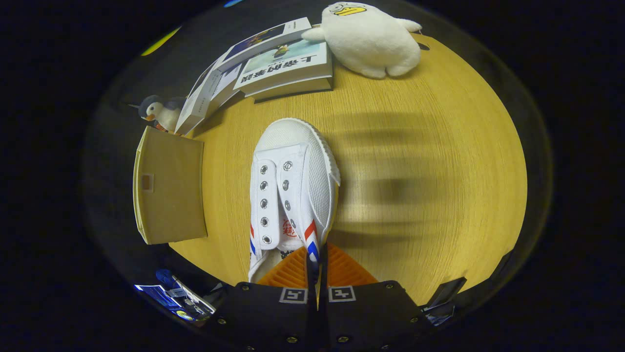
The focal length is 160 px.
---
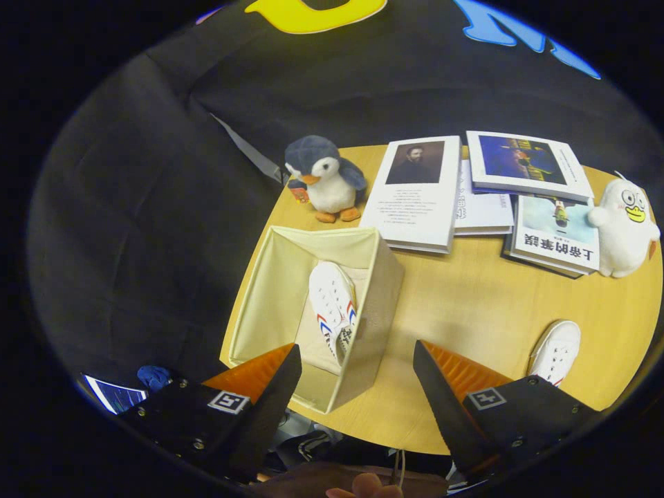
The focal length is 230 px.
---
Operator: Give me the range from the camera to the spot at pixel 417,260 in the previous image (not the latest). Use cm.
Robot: 17.2 cm.
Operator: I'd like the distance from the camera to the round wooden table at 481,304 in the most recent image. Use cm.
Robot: 31.1 cm.
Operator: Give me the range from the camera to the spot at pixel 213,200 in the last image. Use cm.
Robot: 87.3 cm.
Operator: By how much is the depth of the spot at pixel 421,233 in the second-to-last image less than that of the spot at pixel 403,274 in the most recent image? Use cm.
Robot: 22.4 cm.
